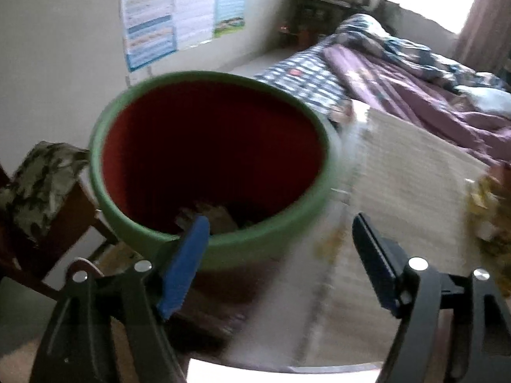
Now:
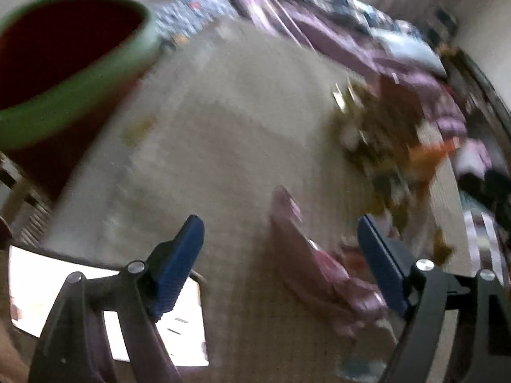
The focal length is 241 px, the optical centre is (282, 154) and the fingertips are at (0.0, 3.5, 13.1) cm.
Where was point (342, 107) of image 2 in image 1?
[477, 202]
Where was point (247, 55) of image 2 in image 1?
[394, 149]
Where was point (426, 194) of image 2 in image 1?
out of view
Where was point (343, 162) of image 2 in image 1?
[480, 253]
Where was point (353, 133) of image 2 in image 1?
[488, 227]
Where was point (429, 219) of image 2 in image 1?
out of view
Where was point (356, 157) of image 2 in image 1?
[489, 246]
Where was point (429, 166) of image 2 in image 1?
out of view
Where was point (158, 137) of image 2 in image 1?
[346, 252]
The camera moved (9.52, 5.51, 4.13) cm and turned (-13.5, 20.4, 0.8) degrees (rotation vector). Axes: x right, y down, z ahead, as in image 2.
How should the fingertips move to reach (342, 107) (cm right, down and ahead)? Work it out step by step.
Same point in image 1: (477, 202)
Lens distortion: too large to triangulate
Estimated depth ≈ 28.0 cm
Right of the camera ≈ 7.2 cm
Down from the camera ≈ -5.7 cm
From the fingertips = (right, down, depth) - fingertips = (7.2, -5.7, 28.0) - (0.0, 3.5, 13.1) = (7.2, -9.2, 14.9) cm
Is that point where the fingertips would close? no
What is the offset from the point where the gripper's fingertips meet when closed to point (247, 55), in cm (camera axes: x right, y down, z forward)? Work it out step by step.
Same point in image 1: (394, 149)
Lens distortion: too large to triangulate
Estimated depth ≈ 32.3 cm
Right of the camera ≈ -5.1 cm
Down from the camera ≈ -14.4 cm
From the fingertips = (right, down, depth) - fingertips = (-5.1, -14.4, 32.3) - (0.0, 3.5, 13.1) = (-5.1, -17.9, 19.2) cm
Is that point where the fingertips would close? no
